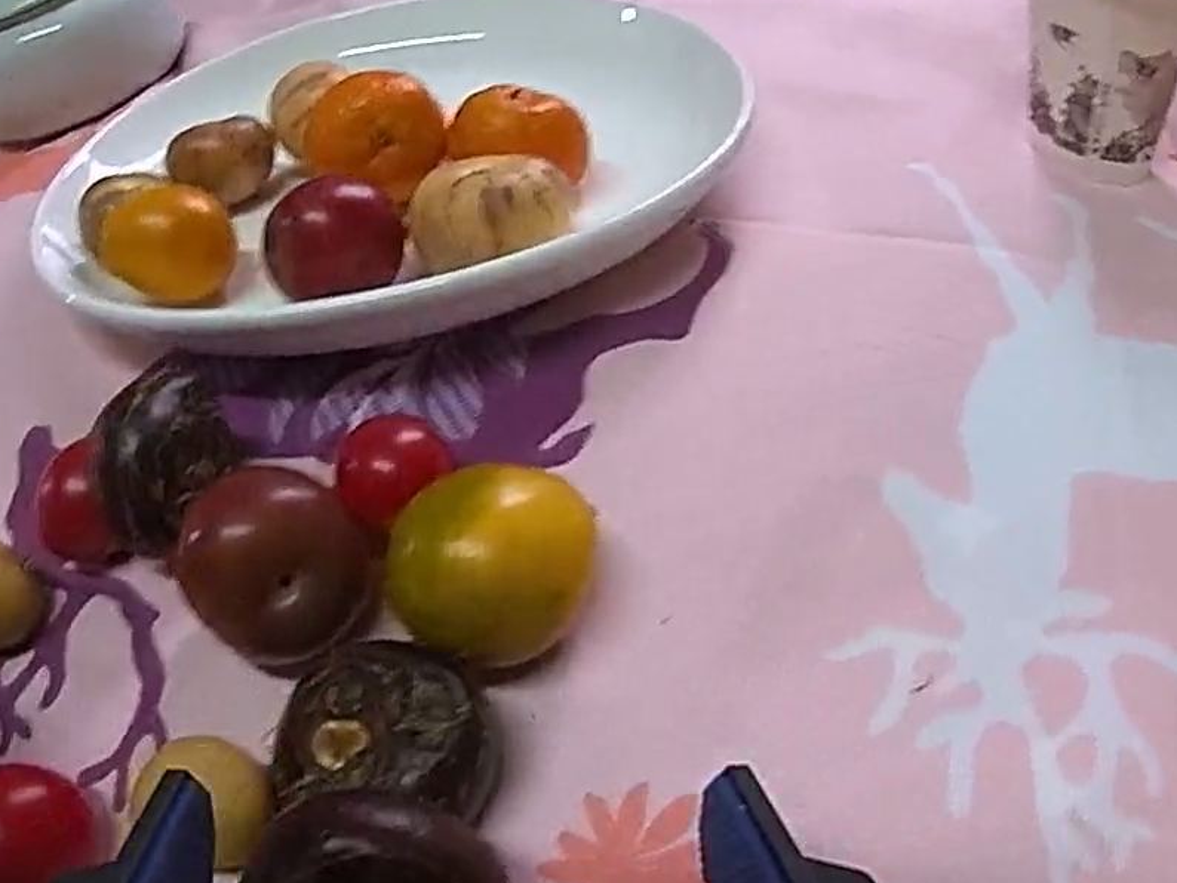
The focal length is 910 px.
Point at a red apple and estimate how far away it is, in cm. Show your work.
Position in the image: (338, 237)
Endpoints: (263, 246), (403, 223)
Size in pixels = √((403 - 263)² + (246 - 223)²) = 142 px
Real size ≈ 3.9 cm
Distance from the camera = focal length · real size / size in pixels = 910 · 3.9 / 142 = 25.0 cm
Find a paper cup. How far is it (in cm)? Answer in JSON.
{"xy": [1112, 9], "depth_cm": 19.7}
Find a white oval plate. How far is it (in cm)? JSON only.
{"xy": [660, 89], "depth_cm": 29.9}
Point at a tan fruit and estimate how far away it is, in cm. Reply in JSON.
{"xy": [494, 203], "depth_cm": 22.1}
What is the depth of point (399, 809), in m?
0.13
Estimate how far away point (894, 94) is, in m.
0.30
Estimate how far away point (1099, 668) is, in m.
0.15
